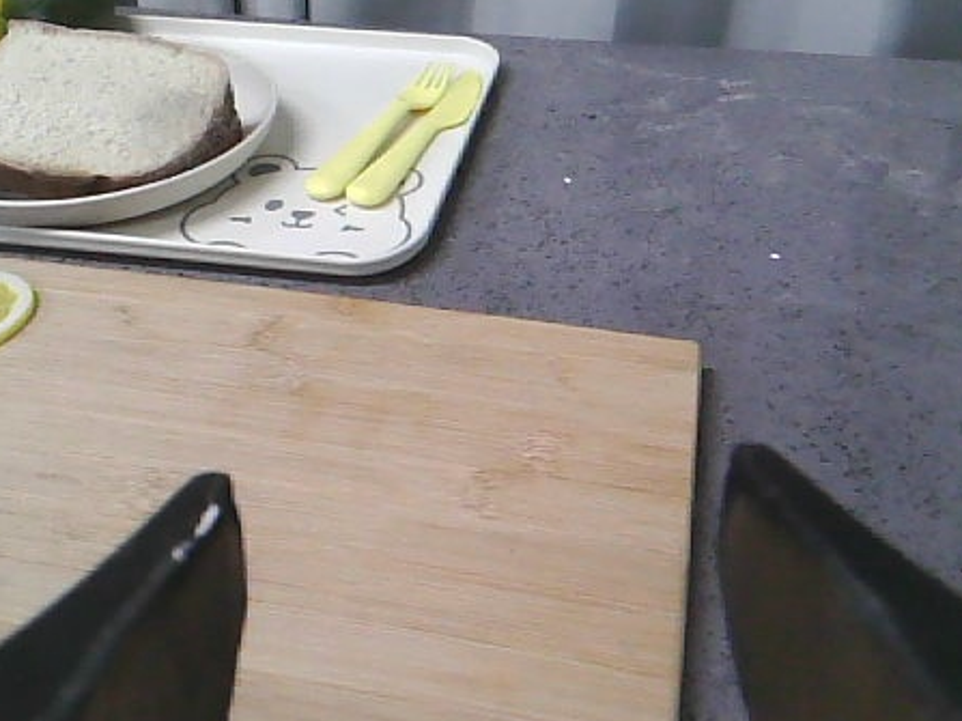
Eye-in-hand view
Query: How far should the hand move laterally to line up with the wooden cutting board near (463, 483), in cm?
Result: Left 0.6 centimetres
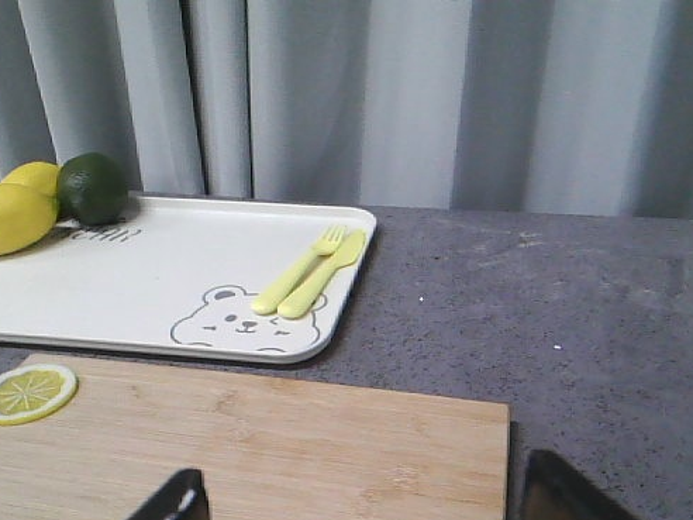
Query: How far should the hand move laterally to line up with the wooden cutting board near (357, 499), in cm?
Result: Left 0.5 centimetres
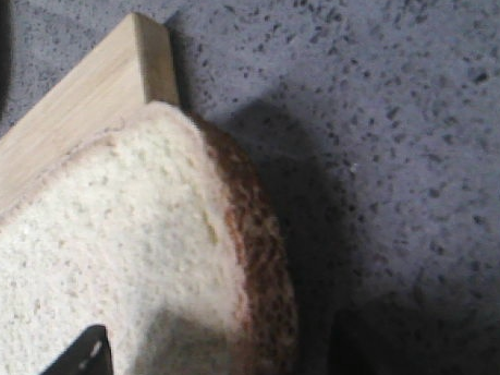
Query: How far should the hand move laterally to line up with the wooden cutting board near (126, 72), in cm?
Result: Left 3.4 centimetres
